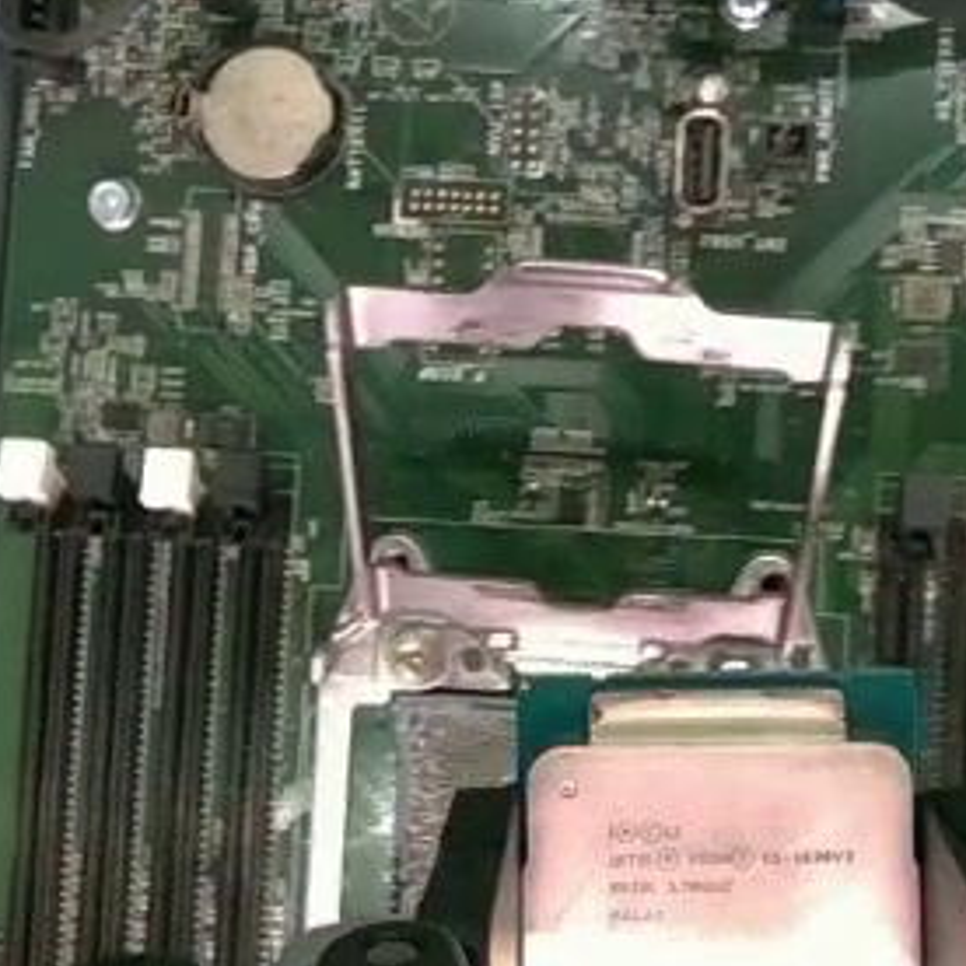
Would the round coin battery located at (260, 113) have to move rightward in the image to sit directly above or below the chip located at (733, 894)? Format: JSON -> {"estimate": "yes"}
If fog creeps into the image from the top edge, which of the chip located at (733, 894) or the round coin battery located at (260, 113) is swallowed first? Format: JSON -> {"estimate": "the round coin battery"}
Does dragging the round coin battery located at (260, 113) rightward take it away from the middle of the image? Format: JSON -> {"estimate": "no"}
To move the chip located at (733, 894) off the picture by the shortest route, should it be slid left or right? Format: JSON -> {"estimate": "right"}
